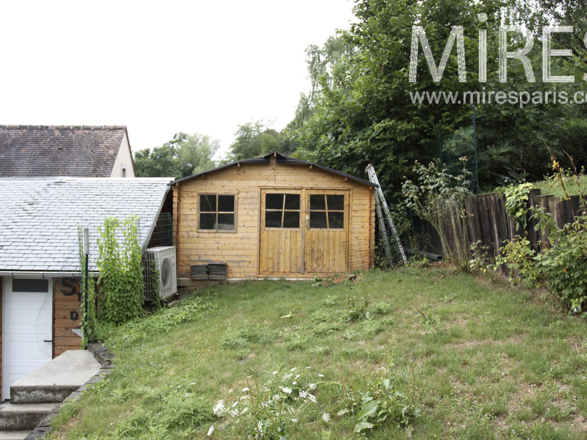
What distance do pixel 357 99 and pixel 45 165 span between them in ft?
45.4

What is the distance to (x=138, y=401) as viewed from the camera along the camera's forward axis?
15.3 feet

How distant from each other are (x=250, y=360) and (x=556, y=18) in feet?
45.5

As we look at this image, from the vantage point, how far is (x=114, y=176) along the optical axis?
799 inches

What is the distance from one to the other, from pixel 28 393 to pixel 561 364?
6434mm

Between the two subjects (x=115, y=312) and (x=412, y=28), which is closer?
(x=115, y=312)

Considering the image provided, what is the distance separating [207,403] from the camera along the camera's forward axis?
13.8 feet

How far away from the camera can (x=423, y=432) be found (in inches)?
127

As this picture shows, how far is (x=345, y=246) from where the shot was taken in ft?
36.5

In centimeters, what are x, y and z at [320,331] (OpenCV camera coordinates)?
(35, 148, 593)

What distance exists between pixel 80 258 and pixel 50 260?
45.3 inches

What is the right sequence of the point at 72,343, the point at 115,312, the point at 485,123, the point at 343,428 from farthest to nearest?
1. the point at 485,123
2. the point at 72,343
3. the point at 115,312
4. the point at 343,428

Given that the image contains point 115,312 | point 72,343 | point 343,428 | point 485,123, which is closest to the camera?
point 343,428

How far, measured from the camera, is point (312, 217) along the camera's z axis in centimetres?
1115

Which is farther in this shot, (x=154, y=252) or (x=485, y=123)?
(x=485, y=123)

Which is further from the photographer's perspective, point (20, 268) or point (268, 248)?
point (268, 248)

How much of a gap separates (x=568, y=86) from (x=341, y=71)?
7571 millimetres

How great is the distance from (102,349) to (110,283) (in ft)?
5.25

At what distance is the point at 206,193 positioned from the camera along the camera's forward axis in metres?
11.1

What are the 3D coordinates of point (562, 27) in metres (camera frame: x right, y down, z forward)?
(7.99, -5.71, 13.11)

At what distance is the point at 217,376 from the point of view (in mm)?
4932

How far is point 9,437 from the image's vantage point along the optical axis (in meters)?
5.84

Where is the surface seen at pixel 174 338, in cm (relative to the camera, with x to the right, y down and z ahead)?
(-183, 182, 686)
